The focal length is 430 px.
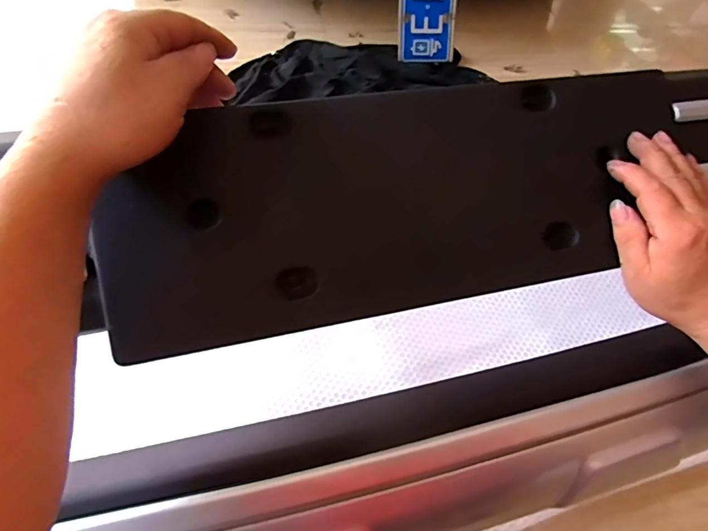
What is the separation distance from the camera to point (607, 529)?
576mm

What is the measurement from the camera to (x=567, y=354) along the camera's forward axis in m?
0.376

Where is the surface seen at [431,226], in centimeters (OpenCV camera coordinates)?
(6.2, -3.1, 34.5)

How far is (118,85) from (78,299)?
12.2 cm

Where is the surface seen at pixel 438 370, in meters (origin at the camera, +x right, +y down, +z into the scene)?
(0.134, 0.165, 0.683)

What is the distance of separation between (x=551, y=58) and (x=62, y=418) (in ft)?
5.394

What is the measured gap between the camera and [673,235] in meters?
0.321

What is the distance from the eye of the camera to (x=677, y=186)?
1.106ft

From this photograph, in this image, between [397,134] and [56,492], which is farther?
[397,134]

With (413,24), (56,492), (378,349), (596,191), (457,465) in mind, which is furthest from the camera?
(413,24)

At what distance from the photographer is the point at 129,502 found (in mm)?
289

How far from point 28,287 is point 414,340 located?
55.7cm

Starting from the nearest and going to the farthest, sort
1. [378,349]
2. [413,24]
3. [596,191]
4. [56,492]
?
[56,492]
[596,191]
[378,349]
[413,24]

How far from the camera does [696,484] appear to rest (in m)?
0.602

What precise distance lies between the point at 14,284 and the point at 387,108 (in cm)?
25.9

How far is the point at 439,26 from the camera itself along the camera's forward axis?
120.4 centimetres

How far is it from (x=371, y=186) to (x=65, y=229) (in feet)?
0.666

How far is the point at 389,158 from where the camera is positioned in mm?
337

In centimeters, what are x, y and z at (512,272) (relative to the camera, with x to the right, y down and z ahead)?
(12.7, 0.6, 34.5)

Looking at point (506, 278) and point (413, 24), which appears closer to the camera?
point (506, 278)

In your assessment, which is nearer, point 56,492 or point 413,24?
point 56,492

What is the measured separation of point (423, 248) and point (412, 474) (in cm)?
16.9

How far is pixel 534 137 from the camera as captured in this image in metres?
0.360
